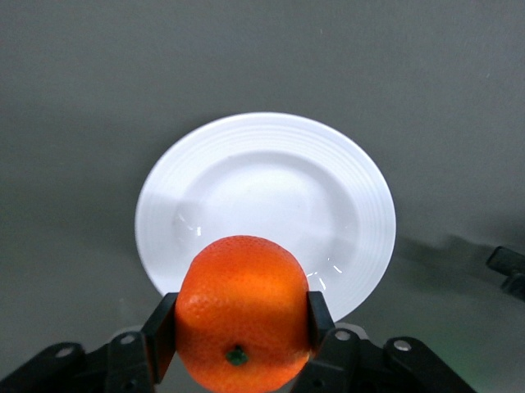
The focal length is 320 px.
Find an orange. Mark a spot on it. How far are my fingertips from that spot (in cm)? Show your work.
Where the fingertips would meet: pixel (245, 319), depth: about 16.4 cm
Orange: pixel (241, 311), depth: about 13.2 cm
Forward = object depth - fingertip depth = 13.2 - 16.4 = -3.2 cm
Right of the fingertips: about 0.1 cm
Down from the fingertips: about -1.6 cm
Distance = sqrt(forward^2 + right^2 + down^2) = sqrt((-3.2)^2 + 0.1^2 + (-1.6)^2) = 3.6 cm
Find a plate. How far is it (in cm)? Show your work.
Position in the image: (280, 178)
Opposite edges: (141, 191), (394, 229)
Apparent size = sqrt((394 - 141)^2 + (229 - 191)^2) = 256 px
Actual size: about 20.9 cm
Depth = focal length * actual size / apparent size = 320 * 20.9 / 256 = 26.1 cm
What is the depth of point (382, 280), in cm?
32.4
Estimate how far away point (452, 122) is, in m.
0.265
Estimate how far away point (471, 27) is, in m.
0.238
